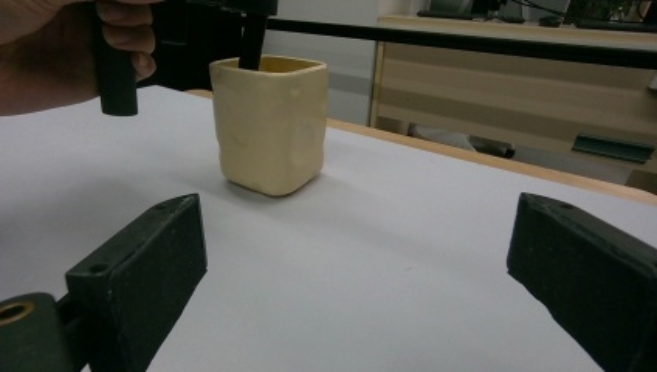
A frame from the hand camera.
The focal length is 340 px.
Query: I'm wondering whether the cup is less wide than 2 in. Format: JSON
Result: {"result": false}
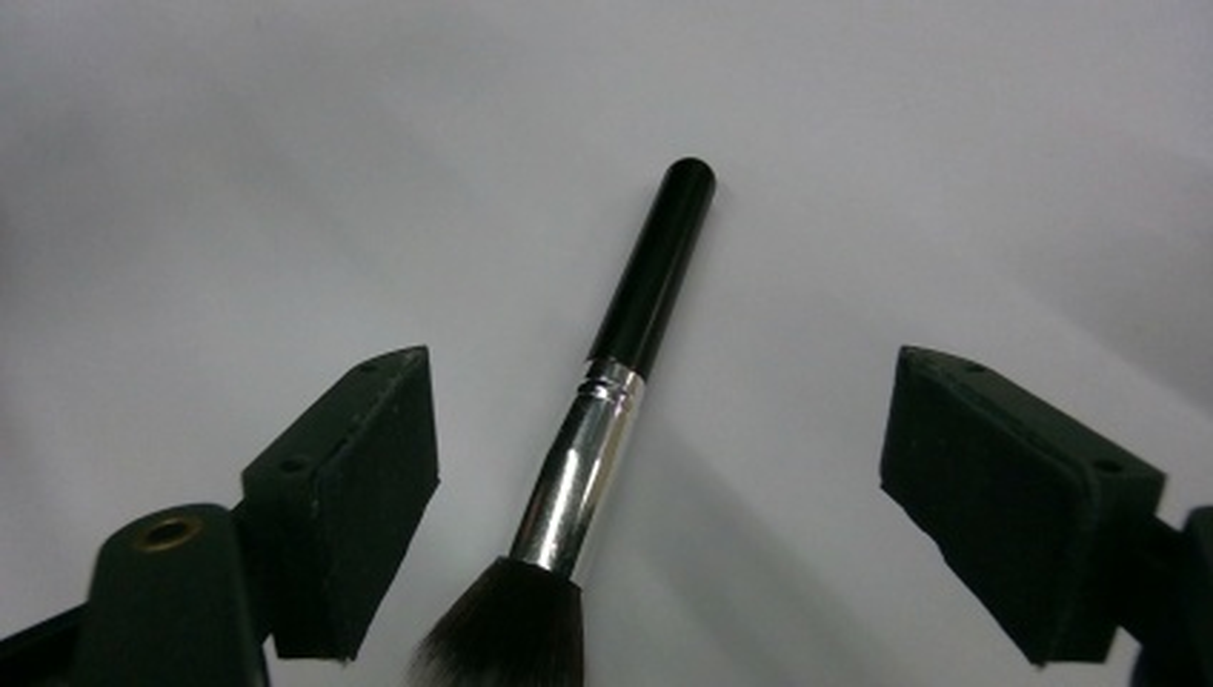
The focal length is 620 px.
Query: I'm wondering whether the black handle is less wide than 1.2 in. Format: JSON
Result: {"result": true}
